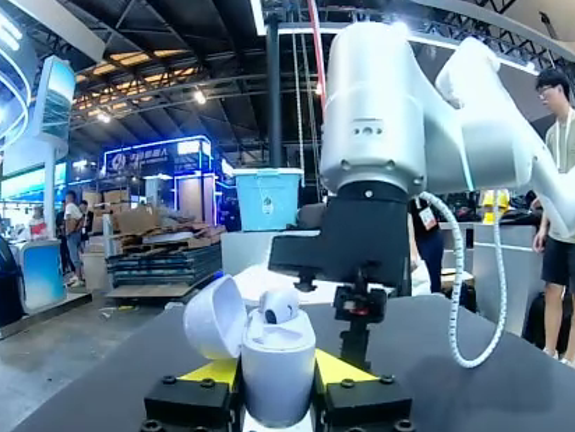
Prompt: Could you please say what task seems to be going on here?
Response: Handling earbuds and their charging case

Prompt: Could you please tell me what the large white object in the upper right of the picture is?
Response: A robot arm

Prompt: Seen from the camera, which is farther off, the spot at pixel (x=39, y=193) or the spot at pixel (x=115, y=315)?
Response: spot at pixel (x=39, y=193)

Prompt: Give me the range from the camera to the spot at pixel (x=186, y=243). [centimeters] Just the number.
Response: 294

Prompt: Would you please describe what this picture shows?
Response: A gripper holds an open white earbud case with an earbud in it, near a white robot arm in a large exhibition hall with booths, stacked materials and people in the background.

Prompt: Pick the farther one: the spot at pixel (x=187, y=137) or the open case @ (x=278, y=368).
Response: spot at pixel (x=187, y=137)

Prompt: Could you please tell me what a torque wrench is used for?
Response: It is used to tighten bolts or nuts to a specific torque.

